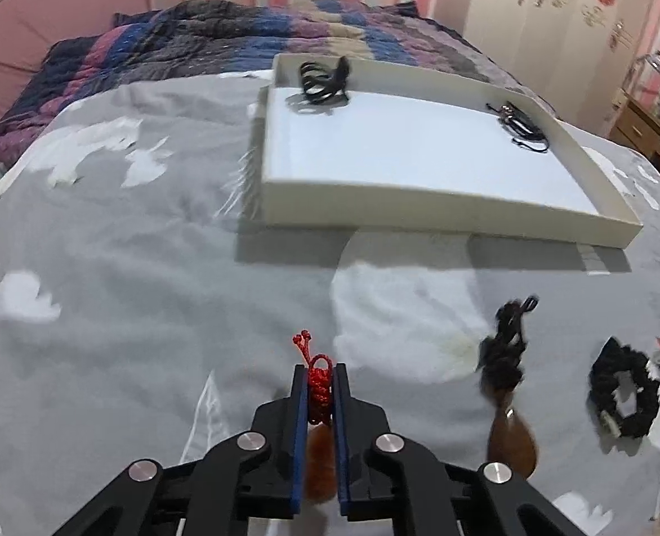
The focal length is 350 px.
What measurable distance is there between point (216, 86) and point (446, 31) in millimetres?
2164

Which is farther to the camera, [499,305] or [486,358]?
[499,305]

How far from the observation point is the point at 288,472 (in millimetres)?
64

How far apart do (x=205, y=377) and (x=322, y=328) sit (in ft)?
0.197

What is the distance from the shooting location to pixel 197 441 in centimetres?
12.4

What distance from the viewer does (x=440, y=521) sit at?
4.6 cm

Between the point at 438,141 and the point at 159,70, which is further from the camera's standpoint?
the point at 159,70

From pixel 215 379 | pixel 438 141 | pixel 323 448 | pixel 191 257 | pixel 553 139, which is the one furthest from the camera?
pixel 553 139

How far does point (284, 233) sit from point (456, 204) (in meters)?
0.105

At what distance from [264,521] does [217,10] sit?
69.96 inches

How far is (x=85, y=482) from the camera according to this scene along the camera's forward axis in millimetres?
100

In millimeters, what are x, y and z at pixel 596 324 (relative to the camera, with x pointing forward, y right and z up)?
(189, 187, -36)

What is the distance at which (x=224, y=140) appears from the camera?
0.259 m

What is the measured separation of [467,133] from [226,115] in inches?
9.38

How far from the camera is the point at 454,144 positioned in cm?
30.1

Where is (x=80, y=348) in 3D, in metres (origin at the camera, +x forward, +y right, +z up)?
(0.139, -0.125, -0.038)

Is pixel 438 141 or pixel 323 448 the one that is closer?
pixel 323 448

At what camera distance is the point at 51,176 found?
22.1 cm

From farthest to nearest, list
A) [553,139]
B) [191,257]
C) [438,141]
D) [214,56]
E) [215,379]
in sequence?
[214,56] > [553,139] > [438,141] > [191,257] > [215,379]

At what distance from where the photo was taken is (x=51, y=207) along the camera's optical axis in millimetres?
198

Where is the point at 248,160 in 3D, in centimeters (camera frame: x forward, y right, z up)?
(24.5, -5.9, 8.0)

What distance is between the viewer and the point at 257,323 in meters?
0.164

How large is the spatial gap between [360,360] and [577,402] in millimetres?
133
